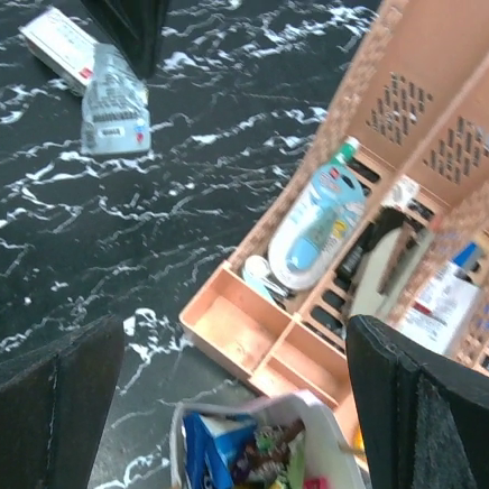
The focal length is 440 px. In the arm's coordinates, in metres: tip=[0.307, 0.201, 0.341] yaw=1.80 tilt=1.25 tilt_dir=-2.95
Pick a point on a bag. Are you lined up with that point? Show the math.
Bag: at (330, 462)
Spot straight below the gripper: (214, 403)
Error right in the picture ≈ 0.072 m
Error up in the picture ≈ -0.051 m
Picture right, in the arm's axes = (cos(yaw), sin(yaw)) = (cos(1.80), sin(1.80)) = (-0.227, 0.974)
Picture up, in the arm's axes = (-sin(yaw), cos(yaw)) = (-0.974, -0.227)
Move = error right * picture right + error up * picture up = 0.072 * (-0.227, 0.974) + (-0.051) * (-0.974, -0.227) = (0.033, 0.082) m
New position = tip + move = (0.307, 0.201) + (0.033, 0.082) = (0.340, 0.283) m
Length of the move = sqrt(0.033^2 + 0.082^2) = 0.088 m
Lined up (within 0.02 m)? 0.088 >= 0.02, so no
